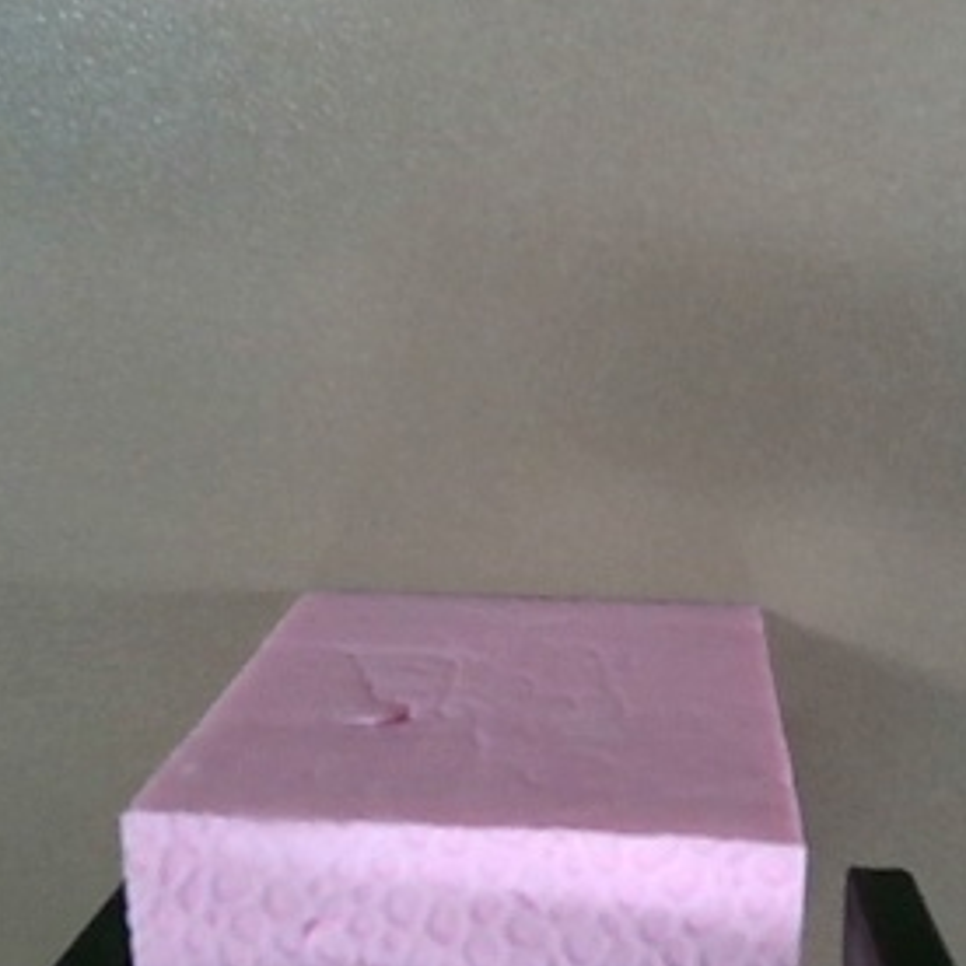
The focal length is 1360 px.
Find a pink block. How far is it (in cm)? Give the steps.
Location: (467, 866)
Edges: (134, 936), (796, 936)
Apparent span = 796 - 134 = 662 px
Physical span ≈ 5.7 cm
Depth = focal length · physical span / apparent span = 1360 · 5.7 / 662 = 11.7 cm
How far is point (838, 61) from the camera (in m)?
0.162
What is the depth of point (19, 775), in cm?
18.6
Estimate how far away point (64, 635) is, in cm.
18.1
